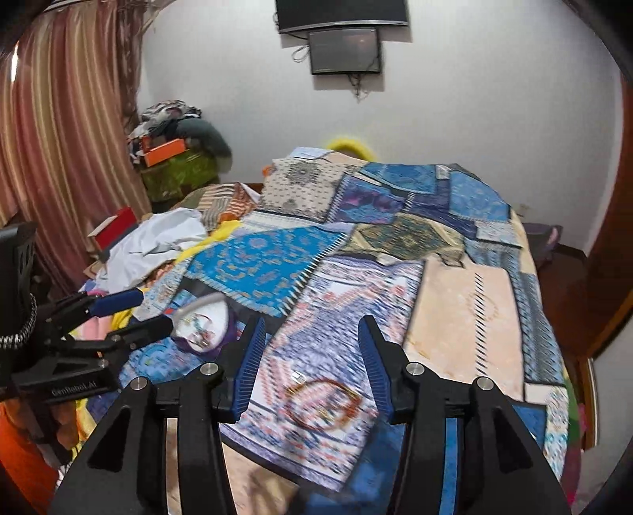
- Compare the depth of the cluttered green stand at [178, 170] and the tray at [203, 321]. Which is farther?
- The farther one is the cluttered green stand.
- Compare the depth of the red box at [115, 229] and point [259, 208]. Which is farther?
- The farther one is the red box at [115, 229].
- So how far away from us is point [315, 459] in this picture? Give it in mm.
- Estimated at 142 mm.
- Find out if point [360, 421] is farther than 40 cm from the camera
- no
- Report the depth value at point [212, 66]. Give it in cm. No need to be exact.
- It's about 121 cm away.
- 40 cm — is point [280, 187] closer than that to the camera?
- no
